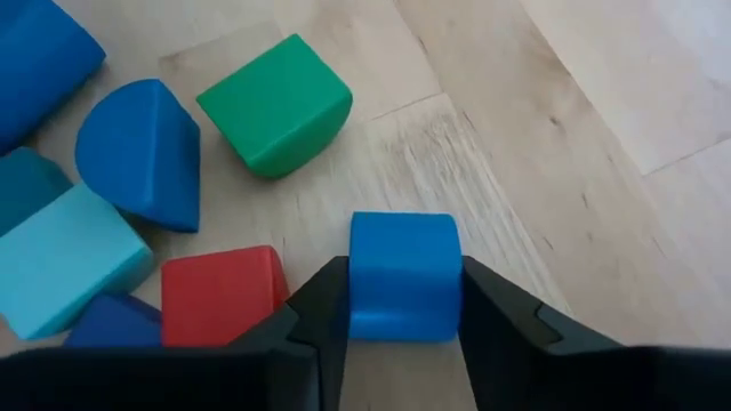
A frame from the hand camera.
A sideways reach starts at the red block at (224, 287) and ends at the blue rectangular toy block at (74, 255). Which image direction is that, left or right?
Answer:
left
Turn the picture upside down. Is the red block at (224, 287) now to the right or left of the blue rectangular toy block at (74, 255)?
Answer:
left
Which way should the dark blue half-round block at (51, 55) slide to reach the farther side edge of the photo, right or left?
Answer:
right
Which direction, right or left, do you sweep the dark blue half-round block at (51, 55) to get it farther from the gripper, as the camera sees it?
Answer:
left
